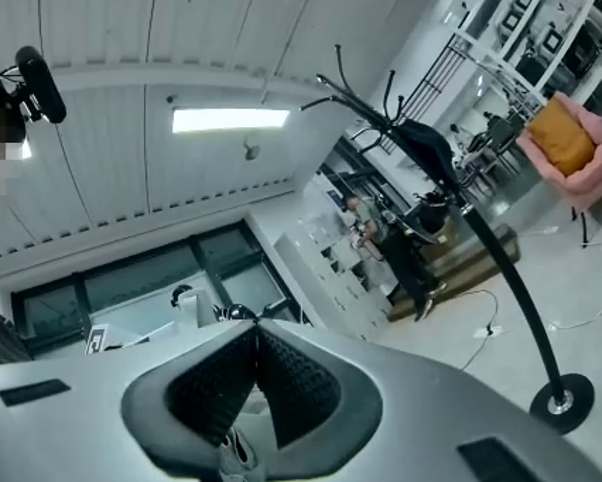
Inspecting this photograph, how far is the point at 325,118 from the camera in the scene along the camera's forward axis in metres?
2.96

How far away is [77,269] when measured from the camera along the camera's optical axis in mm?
1750

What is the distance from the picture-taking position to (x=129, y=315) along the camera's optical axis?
6.615ft

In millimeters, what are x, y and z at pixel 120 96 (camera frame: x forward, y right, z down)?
(1003, -1290, -1054)

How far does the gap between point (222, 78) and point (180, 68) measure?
345mm

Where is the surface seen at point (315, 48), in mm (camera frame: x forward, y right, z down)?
(1758, 247, -1992)

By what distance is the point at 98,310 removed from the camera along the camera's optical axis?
183.3cm

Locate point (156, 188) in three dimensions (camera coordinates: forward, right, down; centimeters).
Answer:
(203.1, -164.1, -57.9)

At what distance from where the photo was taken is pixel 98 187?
1.46 metres

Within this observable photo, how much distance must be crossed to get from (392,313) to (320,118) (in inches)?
116.66

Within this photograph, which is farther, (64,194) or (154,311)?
(154,311)

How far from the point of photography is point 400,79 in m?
5.54

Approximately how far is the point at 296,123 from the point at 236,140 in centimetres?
90.2

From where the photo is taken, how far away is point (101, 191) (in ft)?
4.98

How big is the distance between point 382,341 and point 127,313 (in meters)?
3.10

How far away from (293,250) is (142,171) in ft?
6.74

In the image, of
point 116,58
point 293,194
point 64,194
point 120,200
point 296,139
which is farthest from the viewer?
point 293,194

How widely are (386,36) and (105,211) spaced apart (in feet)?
13.70

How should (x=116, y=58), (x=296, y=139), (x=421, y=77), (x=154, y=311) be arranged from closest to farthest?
(x=116, y=58)
(x=154, y=311)
(x=296, y=139)
(x=421, y=77)

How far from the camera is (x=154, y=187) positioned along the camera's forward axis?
1995 millimetres

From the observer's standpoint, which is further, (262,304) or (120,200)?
(262,304)

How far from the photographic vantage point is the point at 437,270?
2.72 metres

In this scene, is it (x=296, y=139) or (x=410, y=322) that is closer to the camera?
(x=410, y=322)
